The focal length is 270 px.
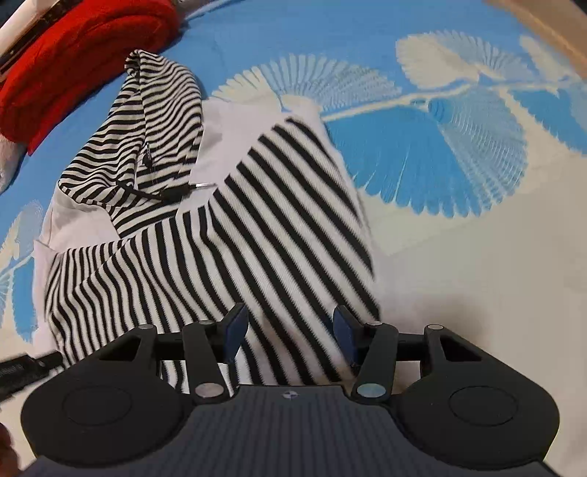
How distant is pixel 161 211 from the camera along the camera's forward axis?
274 millimetres

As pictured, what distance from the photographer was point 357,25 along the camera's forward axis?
344mm

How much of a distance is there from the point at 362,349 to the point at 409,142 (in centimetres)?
22.5

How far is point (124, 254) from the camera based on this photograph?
24.3 cm

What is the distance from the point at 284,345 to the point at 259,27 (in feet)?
1.754

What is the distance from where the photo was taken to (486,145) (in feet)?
0.724

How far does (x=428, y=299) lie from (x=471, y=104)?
0.791 ft

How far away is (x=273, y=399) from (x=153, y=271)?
222 mm

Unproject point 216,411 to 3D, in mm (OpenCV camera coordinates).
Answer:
(-16, 35, 49)

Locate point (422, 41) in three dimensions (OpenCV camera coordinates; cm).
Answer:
(20.2, -31.7, 30.1)

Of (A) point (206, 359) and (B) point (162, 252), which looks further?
(B) point (162, 252)

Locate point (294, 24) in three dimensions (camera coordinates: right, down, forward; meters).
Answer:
(0.005, -0.400, 0.377)

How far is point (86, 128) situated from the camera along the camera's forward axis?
16.14 inches

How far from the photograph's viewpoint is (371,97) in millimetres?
271

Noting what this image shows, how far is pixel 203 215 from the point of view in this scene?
24.8 centimetres

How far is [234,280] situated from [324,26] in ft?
1.439

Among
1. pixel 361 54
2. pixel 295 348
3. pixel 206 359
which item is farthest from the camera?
pixel 361 54

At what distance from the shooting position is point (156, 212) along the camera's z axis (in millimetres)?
275

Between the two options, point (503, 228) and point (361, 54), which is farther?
point (361, 54)

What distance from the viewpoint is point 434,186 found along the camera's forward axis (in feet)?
0.717

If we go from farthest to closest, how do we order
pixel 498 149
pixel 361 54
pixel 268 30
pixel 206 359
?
pixel 268 30, pixel 361 54, pixel 498 149, pixel 206 359

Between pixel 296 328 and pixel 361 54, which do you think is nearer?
pixel 296 328

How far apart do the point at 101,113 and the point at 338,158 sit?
0.513 meters
